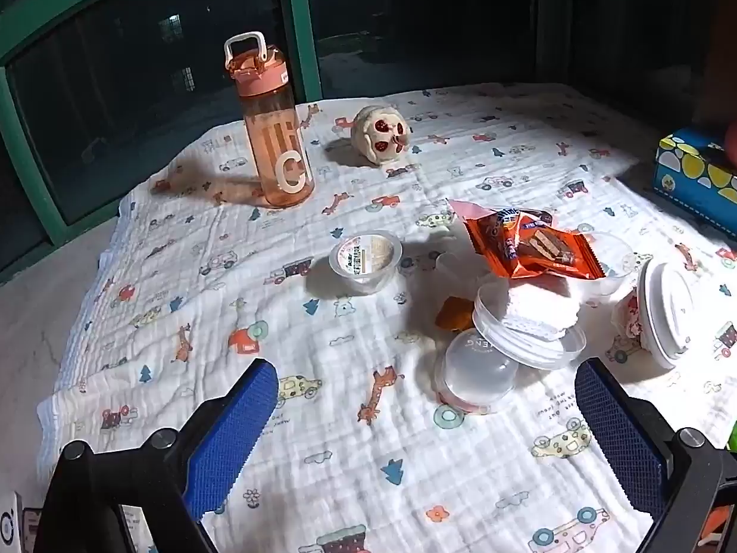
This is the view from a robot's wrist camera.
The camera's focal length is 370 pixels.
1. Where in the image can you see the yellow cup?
I don't see any yellow cup in this image.
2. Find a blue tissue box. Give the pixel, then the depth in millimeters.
(725,193), 344 mm
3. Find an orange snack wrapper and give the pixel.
(534,244)
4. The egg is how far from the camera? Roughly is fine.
This image doesn't seem to have an egg in it.
